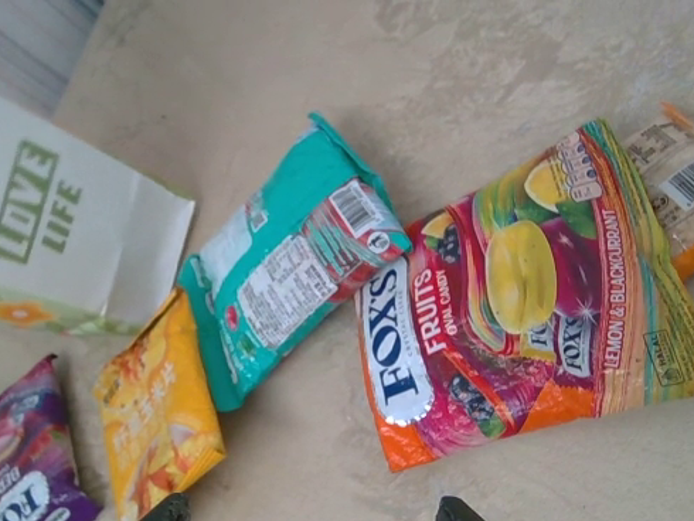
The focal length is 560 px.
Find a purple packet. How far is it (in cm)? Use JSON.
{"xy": [31, 508], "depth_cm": 41.0}
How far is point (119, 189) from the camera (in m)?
0.394
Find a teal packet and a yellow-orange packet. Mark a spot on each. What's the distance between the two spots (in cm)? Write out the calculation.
Teal packet: pixel (310, 237), depth ≈ 32.1 cm
Yellow-orange packet: pixel (160, 421), depth ≈ 35.6 cm
Gap across the image ≈ 14.7 cm
Depth gap = 35.6 − 32.1 = 3.5 cm
Total distance = √(gap across the image² + depth gap²) = √(14.7² + 3.5²) = 15.1 cm
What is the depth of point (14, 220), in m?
0.341
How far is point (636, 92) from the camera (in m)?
0.278
